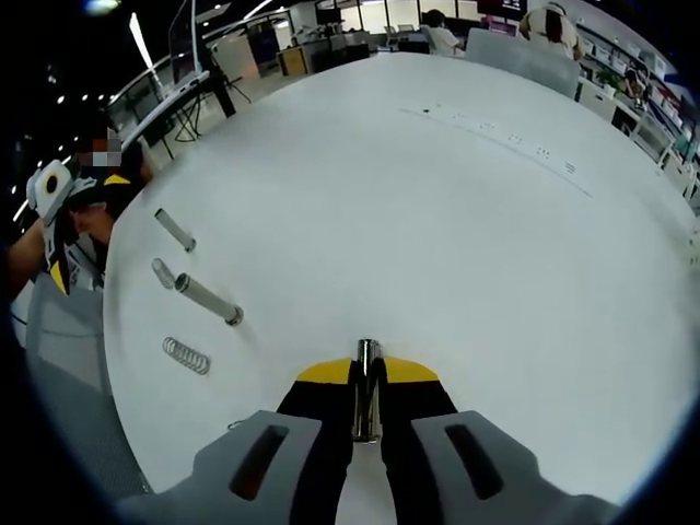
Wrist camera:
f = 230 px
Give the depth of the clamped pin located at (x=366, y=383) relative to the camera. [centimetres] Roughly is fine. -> around 10cm
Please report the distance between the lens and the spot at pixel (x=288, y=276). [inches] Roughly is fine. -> around 6in
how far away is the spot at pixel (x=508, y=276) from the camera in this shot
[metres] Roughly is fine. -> around 0.13m
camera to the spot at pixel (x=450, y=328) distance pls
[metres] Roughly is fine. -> around 0.12m
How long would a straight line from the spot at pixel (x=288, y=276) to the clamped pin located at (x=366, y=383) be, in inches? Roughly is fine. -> around 4in
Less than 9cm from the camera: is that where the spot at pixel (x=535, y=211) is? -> nope
